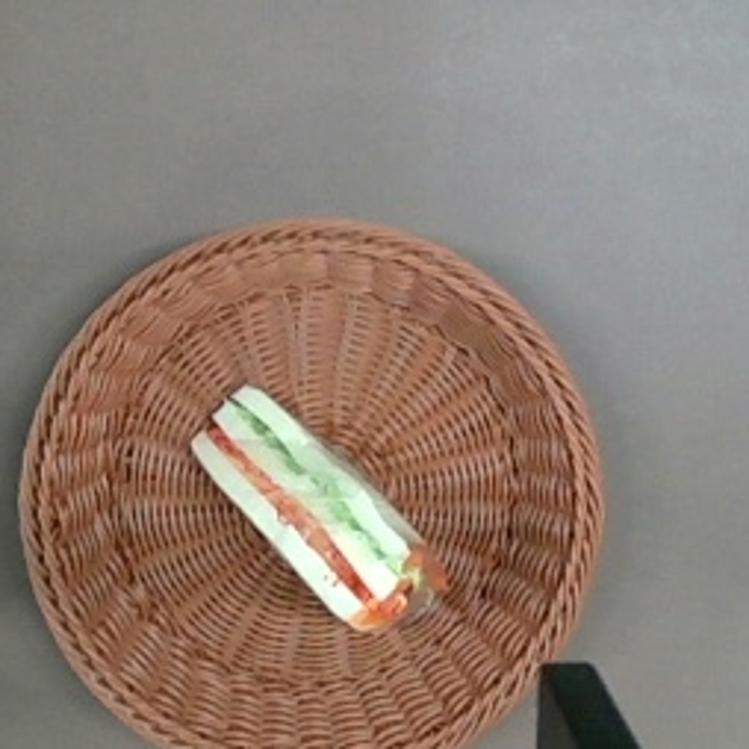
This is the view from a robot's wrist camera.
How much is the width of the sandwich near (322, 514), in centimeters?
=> About 5.1 cm
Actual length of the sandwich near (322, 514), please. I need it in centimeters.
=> About 14.5 cm
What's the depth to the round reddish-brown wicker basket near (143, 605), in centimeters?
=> About 61.5 cm
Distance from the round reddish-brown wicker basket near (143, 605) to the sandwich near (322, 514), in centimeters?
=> About 14.4 cm
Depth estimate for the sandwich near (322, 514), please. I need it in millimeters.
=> About 533 mm
